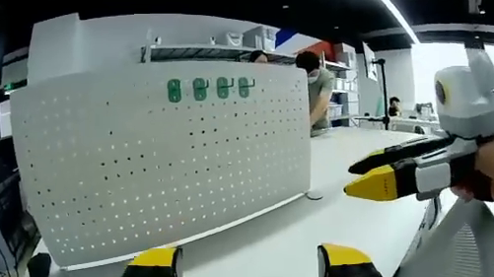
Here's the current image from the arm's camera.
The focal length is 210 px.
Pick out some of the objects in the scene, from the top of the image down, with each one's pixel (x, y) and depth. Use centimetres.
1. white storage box: [262, 37], 278.0 cm
2. white storage box: [230, 38], 262.4 cm
3. metal shelf: [157, 53], 216.3 cm
4. white storage box: [345, 54], 394.4 cm
5. green hook: [244, 85], 44.4 cm
6. green hook: [200, 86], 38.8 cm
7. green hook: [223, 86], 41.7 cm
8. green hook: [175, 95], 36.4 cm
9. white pegboard: [113, 163], 31.6 cm

